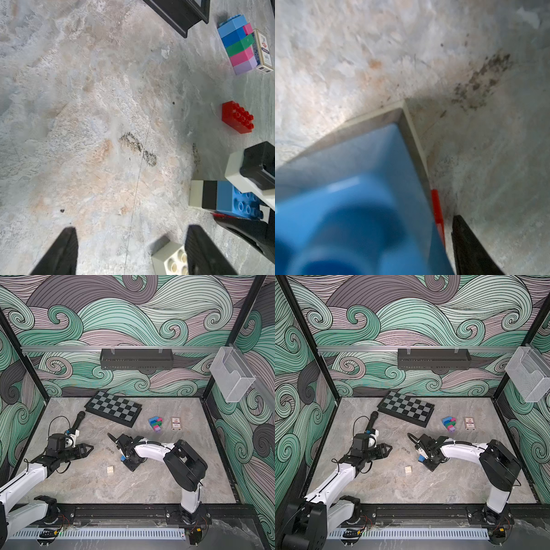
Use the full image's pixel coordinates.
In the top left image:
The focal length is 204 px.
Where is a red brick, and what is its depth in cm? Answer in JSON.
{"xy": [237, 117], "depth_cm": 34.5}
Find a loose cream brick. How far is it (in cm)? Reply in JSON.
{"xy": [171, 267], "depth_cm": 19.9}
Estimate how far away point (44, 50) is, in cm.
18.9
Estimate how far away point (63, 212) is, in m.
0.17
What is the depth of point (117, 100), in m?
0.23
